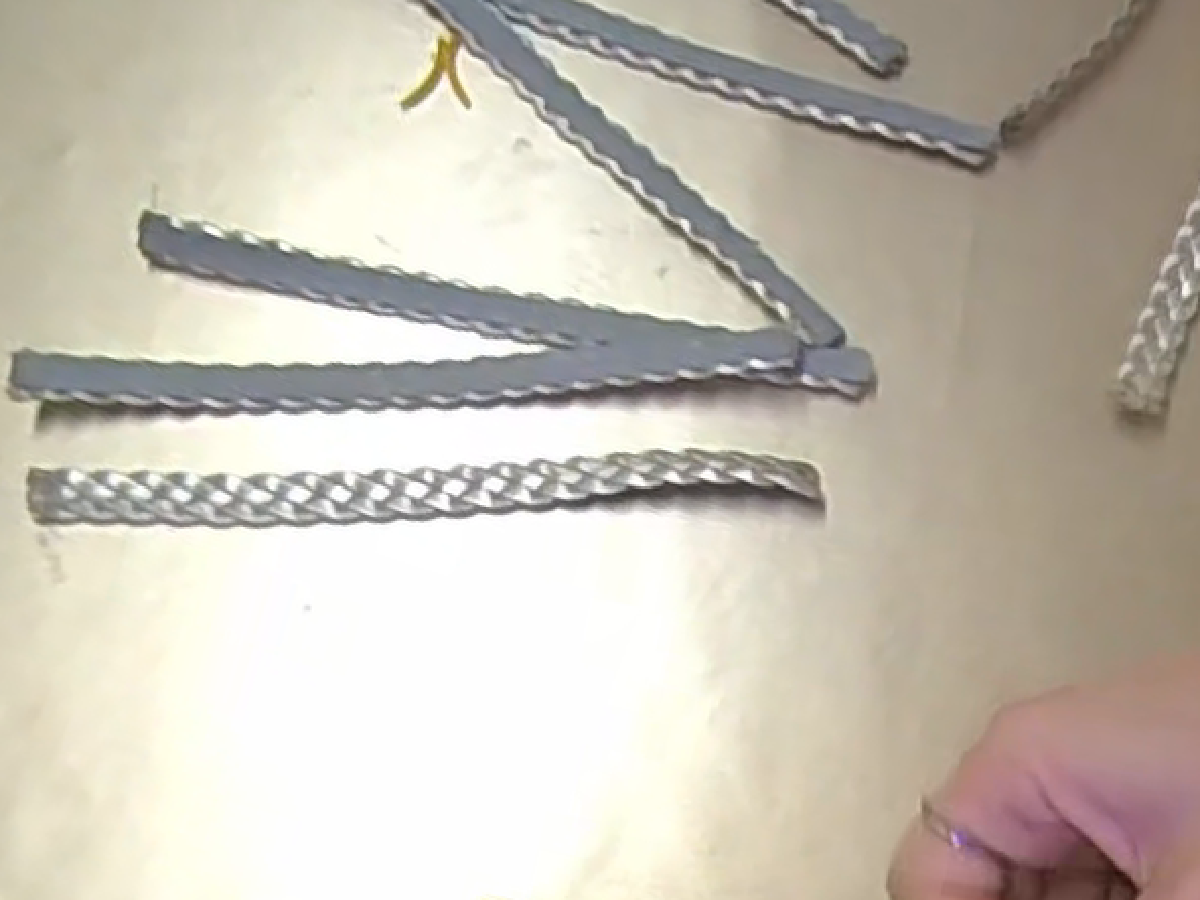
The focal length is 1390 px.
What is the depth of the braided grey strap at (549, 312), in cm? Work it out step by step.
Endpoints: (137, 243), (873, 377)
Actual span ≈ 19.3 cm
Span in pixels = √((873 − 137)² + (377 − 243)²) = 748 px
Depth = focal length × actual span / span in pixels = 1390 × 19.3 / 748 = 35.9 cm
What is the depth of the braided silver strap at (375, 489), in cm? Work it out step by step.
Endpoints: (26, 508), (818, 479)
Actual span ≈ 19.5 cm
Span in pixels = √((818 − 26)² + (508 − 479)²) = 793 px
Depth = focal length × actual span / span in pixels = 1390 × 19.5 / 793 = 34.2 cm
